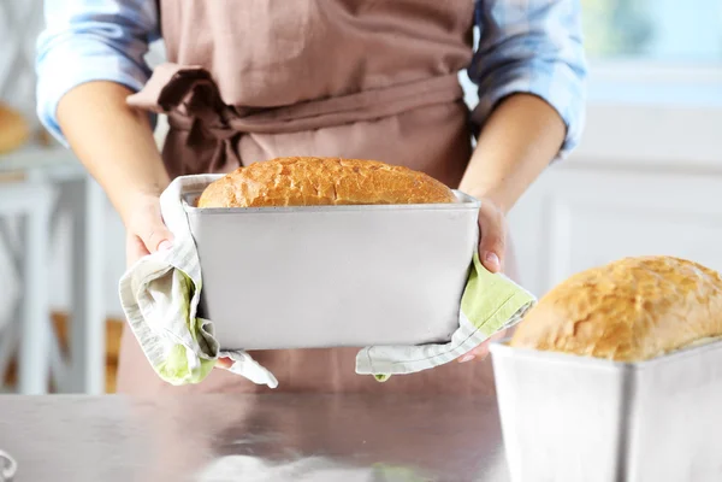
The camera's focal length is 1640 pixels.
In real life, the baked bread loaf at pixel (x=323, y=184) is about 0.2 meters long.
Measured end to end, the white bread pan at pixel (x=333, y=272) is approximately 0.2 meters.
